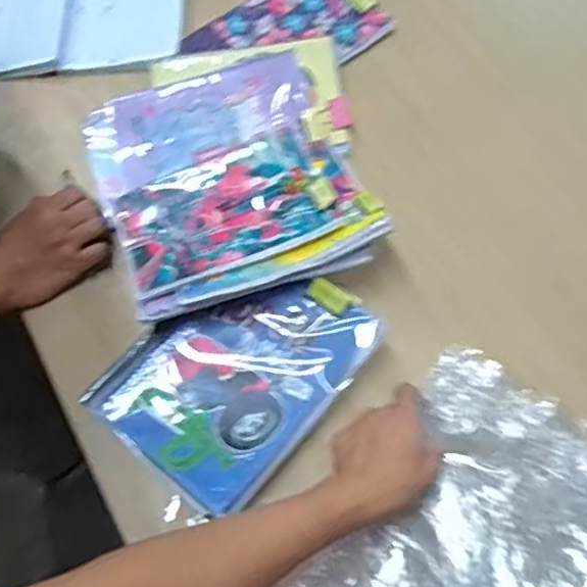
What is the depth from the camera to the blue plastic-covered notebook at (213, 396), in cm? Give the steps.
Edges: (322, 277), (152, 466)
Real size across the view ≈ 22.4 cm
Size in the image = sqrt((322 - 152)^2 + (466 - 277)^2) = 254 px
Focal length ≈ 640 px
Depth = focal length * real size / size in the image = 640 * 22.4 / 254 = 56.4 cm
